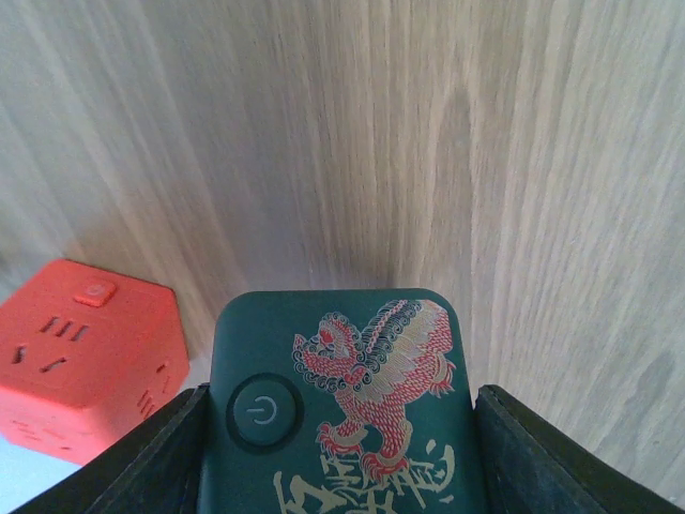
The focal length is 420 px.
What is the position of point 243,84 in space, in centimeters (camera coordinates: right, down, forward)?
(-2.6, -4.8, 11.2)

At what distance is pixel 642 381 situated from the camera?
0.15 m

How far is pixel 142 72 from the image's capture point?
11.7 cm

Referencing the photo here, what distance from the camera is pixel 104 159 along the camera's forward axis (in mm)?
141

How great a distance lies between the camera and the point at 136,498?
0.07 m

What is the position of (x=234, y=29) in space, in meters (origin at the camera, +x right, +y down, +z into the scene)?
(-0.026, -0.058, 0.104)

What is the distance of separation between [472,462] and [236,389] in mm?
49

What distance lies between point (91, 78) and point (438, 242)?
0.12 metres

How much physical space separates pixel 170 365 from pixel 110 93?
118 millimetres

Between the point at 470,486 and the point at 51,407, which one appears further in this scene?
the point at 51,407

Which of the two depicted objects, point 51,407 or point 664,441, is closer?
point 51,407

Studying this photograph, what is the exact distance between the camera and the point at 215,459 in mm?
80

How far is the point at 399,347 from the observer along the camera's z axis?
0.292 ft

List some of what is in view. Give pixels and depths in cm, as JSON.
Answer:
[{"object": "red socket cube", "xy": [86, 359], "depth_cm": 15.0}, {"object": "dark green box", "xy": [343, 396], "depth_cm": 8.4}]

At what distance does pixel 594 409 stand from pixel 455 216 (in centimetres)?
11.0

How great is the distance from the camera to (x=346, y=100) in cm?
10.9

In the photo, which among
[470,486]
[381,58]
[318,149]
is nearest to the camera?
[470,486]

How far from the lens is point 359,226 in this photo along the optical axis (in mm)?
135
